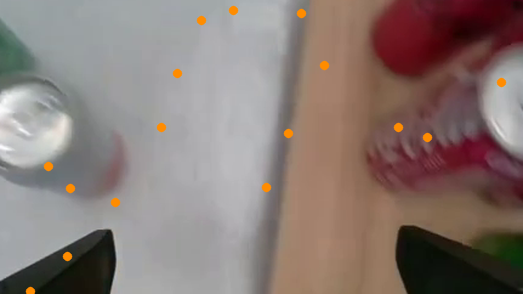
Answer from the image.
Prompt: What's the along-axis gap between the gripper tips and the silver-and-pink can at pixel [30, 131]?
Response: Around 11.5 centimeters.

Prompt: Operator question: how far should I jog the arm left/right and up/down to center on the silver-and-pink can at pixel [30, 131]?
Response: Left: 11.3 centimeters; up: 0.9 centimeters.

